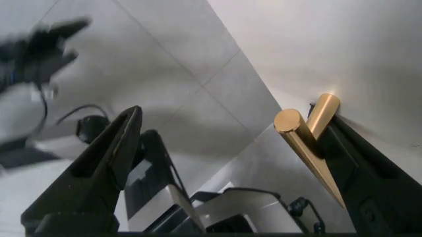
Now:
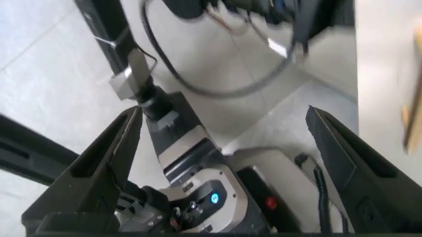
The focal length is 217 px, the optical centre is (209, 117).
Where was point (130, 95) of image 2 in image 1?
hidden
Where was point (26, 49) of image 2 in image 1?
out of view
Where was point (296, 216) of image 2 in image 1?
out of view
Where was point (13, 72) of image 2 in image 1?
out of view
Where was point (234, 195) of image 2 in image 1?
out of view
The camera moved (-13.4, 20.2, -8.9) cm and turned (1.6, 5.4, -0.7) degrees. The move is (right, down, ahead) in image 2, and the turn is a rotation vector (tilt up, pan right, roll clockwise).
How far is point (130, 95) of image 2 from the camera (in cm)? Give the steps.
Same point in image 1: hidden, so can't triangulate
Estimated depth ≈ 58.8 cm
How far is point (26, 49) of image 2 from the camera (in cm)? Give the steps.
Same point in image 1: out of view, so can't triangulate
Estimated depth ≈ 61.2 cm
